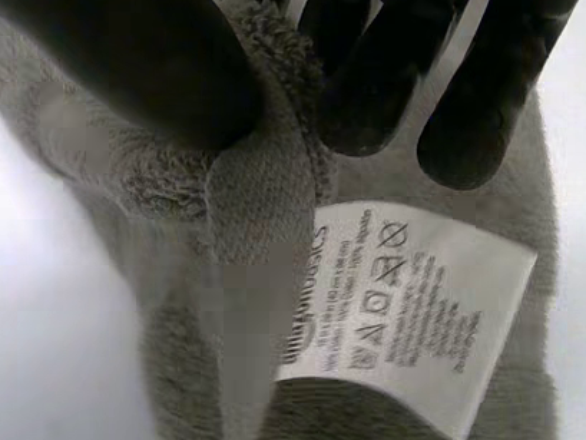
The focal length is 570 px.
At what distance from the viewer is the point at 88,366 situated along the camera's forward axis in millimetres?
222

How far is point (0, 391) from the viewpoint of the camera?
214mm

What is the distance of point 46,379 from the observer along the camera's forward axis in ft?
0.716

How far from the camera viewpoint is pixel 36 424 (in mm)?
214

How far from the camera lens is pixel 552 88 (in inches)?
14.40

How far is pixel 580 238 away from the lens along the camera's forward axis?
0.325 m
